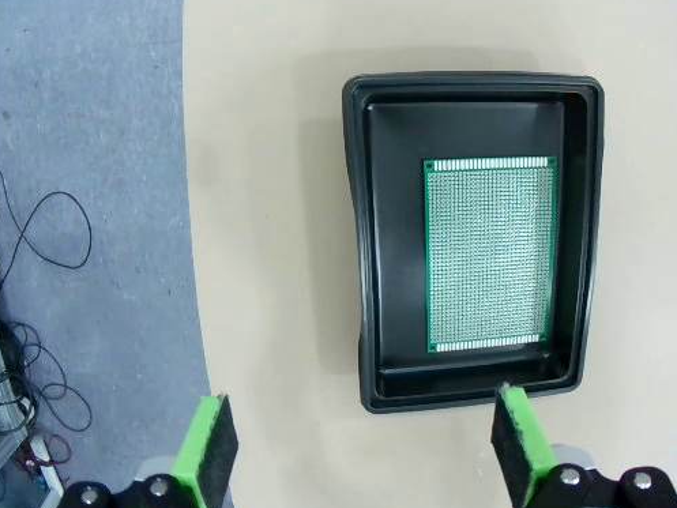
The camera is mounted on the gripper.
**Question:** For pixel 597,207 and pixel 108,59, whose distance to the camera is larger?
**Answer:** pixel 108,59

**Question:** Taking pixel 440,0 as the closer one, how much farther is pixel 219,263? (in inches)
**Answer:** 1.6

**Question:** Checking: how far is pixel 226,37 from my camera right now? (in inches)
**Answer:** 9.7

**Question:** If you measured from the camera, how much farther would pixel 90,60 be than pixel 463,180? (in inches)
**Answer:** 30.4

